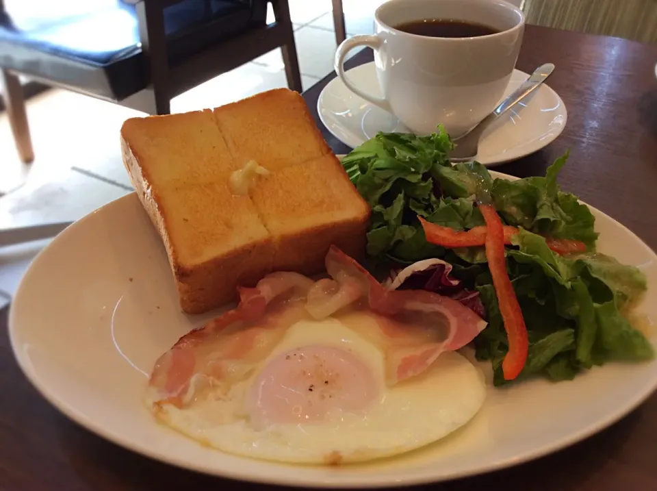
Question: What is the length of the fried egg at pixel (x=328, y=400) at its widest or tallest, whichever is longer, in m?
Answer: approx. 0.116 m

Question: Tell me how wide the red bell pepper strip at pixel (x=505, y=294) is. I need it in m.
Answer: approx. 0.007 m

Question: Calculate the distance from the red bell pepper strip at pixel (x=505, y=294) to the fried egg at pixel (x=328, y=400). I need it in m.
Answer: approx. 0.077 m

